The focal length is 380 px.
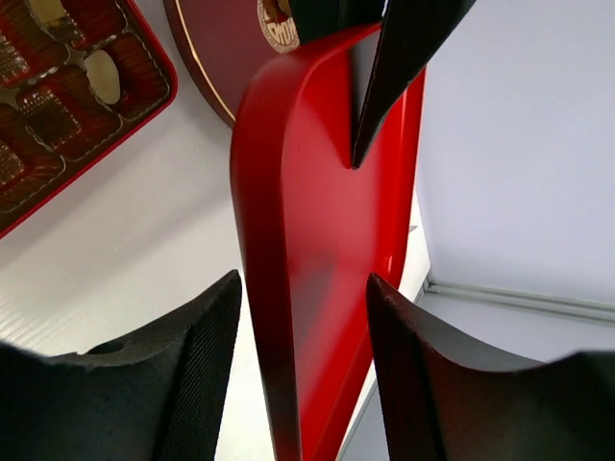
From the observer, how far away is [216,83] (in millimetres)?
337

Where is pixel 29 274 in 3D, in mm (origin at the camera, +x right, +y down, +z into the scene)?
(-178, 28, 237)

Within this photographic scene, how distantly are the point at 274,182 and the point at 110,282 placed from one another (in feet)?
0.833

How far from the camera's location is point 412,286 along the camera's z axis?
0.769m

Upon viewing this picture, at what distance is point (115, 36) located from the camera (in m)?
0.230

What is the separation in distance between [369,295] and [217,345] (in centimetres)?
6.0

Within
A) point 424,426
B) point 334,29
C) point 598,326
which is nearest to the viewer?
point 424,426

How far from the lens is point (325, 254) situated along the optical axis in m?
0.145

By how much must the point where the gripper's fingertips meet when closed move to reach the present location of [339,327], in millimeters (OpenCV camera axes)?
(19, 32, 45)

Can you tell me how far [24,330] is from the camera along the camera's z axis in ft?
0.777

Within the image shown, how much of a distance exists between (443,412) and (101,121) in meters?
0.254

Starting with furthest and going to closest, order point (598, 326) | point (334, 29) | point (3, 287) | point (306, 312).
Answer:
1. point (598, 326)
2. point (3, 287)
3. point (306, 312)
4. point (334, 29)

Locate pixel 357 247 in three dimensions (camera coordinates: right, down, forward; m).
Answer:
(0.025, 0.009, 0.195)

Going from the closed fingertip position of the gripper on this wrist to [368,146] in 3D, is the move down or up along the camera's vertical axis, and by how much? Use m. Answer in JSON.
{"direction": "up", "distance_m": 0.050}

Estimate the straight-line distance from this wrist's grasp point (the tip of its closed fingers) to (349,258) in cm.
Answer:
4.1

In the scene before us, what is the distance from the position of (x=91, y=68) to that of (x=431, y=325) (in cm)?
25.4

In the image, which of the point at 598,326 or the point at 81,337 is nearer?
the point at 81,337

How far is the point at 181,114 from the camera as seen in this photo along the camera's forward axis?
31.5 centimetres

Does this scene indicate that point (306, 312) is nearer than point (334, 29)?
No

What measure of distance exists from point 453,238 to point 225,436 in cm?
60.5

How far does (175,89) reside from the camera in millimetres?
245

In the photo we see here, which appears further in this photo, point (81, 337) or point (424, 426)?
point (81, 337)

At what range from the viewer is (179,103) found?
0.313 metres

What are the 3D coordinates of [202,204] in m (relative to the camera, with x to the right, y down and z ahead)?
(-0.096, -0.023, 0.339)

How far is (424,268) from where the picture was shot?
81.3cm

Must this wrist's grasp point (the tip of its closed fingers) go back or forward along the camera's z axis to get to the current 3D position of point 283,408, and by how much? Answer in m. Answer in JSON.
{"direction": "back", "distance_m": 0.041}

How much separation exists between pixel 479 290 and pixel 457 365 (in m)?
0.866
